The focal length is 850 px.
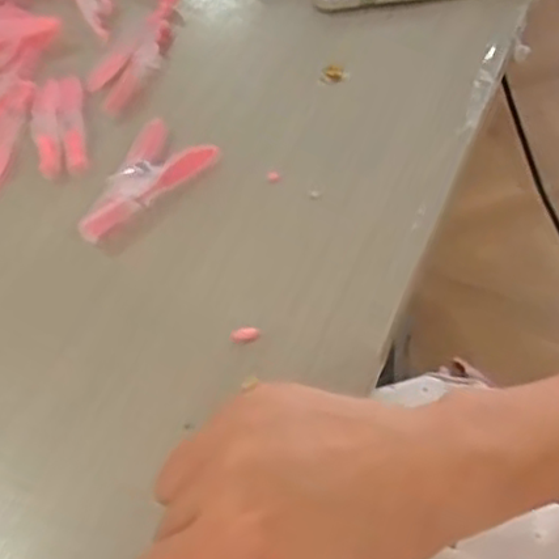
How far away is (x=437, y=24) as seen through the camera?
0.50 meters

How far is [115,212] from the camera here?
41.2 centimetres

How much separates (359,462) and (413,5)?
1.005ft

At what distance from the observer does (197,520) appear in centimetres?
28.5

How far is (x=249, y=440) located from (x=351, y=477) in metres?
0.04

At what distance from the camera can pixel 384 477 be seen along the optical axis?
0.952ft

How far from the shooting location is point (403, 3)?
0.49 m

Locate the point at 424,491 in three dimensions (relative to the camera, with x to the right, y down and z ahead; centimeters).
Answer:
(4.9, 7.0, 29.1)

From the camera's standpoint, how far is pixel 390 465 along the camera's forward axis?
292 mm

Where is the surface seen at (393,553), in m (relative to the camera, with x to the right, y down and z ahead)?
(0.038, 0.088, 0.290)

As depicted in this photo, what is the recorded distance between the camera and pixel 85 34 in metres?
0.50

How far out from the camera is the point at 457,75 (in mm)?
525

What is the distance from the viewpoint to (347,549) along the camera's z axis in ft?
0.94

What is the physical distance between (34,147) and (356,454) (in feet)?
0.83

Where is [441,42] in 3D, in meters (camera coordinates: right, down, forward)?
(0.102, -0.149, 0.511)
